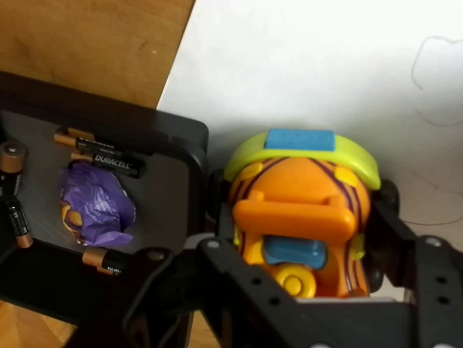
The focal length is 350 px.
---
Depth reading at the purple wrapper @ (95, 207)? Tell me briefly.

About 21.7 cm from the camera.

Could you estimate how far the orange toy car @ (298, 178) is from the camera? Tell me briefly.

14.8 cm.

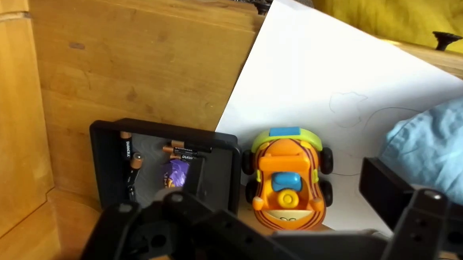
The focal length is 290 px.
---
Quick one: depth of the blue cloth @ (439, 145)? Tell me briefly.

About 21.0 cm from the camera.

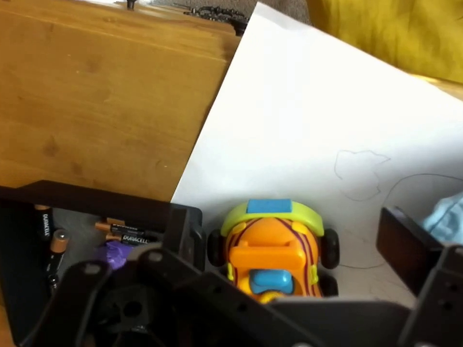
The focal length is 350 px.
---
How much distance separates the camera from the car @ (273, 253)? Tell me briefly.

Depth: 21.6 cm.

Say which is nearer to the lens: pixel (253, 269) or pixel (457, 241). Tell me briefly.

It looks like pixel (457, 241) is nearer.

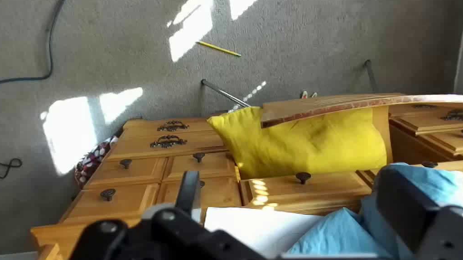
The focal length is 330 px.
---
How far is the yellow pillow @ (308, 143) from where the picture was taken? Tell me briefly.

Roughly 79.9 cm from the viewpoint.

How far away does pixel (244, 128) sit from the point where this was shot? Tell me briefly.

Maybe 82.5 cm.

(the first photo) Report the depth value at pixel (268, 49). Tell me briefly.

Estimated at 16.1 cm.

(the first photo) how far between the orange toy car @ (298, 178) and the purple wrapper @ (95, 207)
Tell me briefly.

roughly 13.2 cm

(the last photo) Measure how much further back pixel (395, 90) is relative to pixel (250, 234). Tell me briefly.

Pixel (395, 90) sits 78.8 cm further back.

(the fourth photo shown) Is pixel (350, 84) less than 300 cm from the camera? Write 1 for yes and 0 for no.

1

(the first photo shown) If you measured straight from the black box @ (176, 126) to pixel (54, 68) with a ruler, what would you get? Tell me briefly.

About 8.6 cm apart.

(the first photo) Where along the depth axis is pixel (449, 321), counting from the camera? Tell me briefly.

Pixel (449, 321) sits about 7.8 cm away.

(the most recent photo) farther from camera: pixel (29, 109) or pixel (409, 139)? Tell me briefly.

Pixel (29, 109) sits farther back.

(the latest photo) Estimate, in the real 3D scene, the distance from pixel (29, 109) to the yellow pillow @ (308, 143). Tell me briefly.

~107.3 cm

